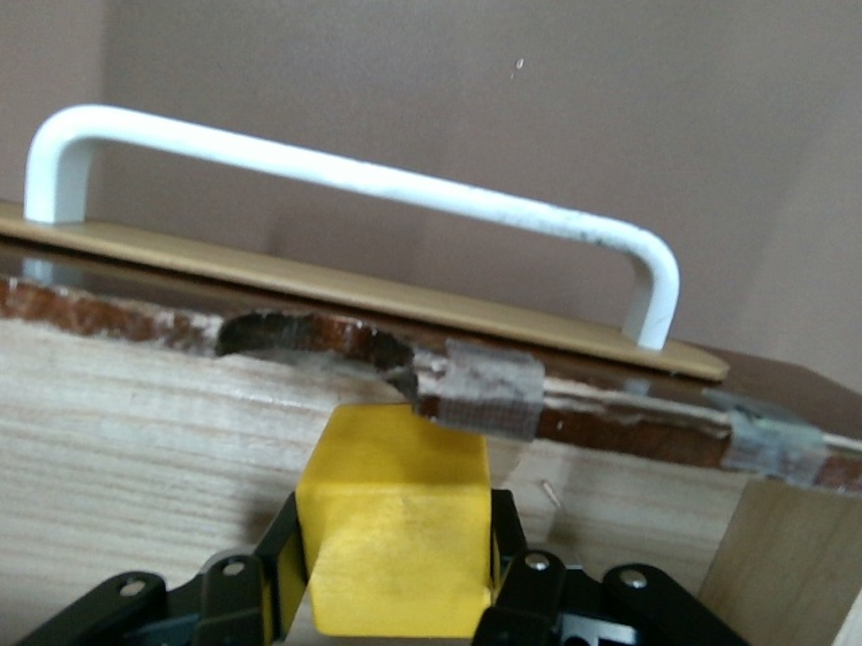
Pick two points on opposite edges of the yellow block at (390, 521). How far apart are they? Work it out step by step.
Physical size: about 4.7 cm
Opposite edges: (301, 521), (489, 521)
Size in the image = 489 - 301 = 188 px
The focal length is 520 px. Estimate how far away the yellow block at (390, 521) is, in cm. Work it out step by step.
Distance from the camera = focal length * physical size / size in the image = 520 * 4.7 / 188 = 13.0 cm
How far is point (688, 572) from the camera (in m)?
0.197
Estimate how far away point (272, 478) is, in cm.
18.4
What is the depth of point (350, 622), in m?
0.137
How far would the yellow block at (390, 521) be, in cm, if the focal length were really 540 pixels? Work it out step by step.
Distance from the camera = focal length * physical size / size in the image = 540 * 4.7 / 188 = 13.5 cm
